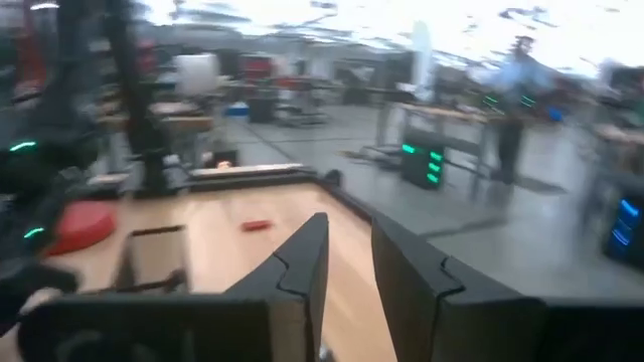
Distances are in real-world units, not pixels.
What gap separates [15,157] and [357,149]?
162.63 inches

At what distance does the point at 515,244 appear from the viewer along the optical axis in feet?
8.099

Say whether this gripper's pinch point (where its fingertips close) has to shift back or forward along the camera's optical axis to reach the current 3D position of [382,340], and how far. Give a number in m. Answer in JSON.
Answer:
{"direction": "forward", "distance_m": 0.227}

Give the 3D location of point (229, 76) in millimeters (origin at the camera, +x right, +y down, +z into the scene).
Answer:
(-1156, -1324, 4153)

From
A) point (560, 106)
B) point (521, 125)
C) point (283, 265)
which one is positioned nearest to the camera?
point (283, 265)

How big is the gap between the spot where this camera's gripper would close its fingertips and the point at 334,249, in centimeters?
41.9

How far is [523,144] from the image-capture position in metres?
3.433

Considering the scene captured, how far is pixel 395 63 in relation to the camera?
13.553 feet

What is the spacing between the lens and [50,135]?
32.2cm

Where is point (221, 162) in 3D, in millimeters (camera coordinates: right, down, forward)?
(-791, -149, 2617)

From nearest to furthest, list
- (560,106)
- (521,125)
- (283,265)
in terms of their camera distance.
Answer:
(283,265)
(521,125)
(560,106)

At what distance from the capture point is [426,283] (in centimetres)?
6.6

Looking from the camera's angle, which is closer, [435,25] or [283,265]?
[283,265]

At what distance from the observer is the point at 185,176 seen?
2.465 ft

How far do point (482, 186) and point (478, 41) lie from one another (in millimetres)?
1657

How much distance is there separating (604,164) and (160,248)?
3.354m

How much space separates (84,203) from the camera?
1.889ft

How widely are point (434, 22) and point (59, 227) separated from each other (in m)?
4.315

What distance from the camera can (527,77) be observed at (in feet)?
10.680

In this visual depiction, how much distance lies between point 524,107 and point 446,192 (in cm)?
114.8

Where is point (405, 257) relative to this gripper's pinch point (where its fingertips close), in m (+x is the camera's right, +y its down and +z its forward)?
(0.009, 0.000, -0.032)

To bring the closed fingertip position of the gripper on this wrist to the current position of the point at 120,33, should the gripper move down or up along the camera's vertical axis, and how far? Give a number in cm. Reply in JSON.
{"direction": "up", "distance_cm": 24.4}

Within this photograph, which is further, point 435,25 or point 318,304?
point 435,25

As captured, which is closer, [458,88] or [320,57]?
[458,88]

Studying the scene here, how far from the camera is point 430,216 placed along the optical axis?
9.584 ft

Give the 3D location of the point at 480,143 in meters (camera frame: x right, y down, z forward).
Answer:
(1.631, -0.387, 3.335)

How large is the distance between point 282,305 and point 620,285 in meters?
2.775
